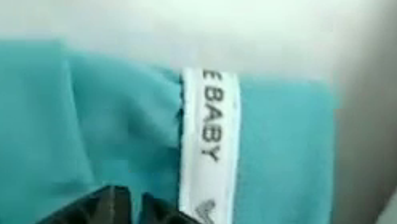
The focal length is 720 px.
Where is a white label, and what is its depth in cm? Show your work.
Position in the image: (207, 143)
Edges: (181, 153), (238, 155)
Size in the image = sqrt((238 - 181)^2 + (155 - 153)^2) = 57 px
Actual size ≈ 1.1 cm
Depth = focal length * actual size / size in the image = 720 * 1.1 / 57 = 13.9 cm
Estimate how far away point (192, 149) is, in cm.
13.3
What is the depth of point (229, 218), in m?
0.136
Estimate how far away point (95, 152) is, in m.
0.138
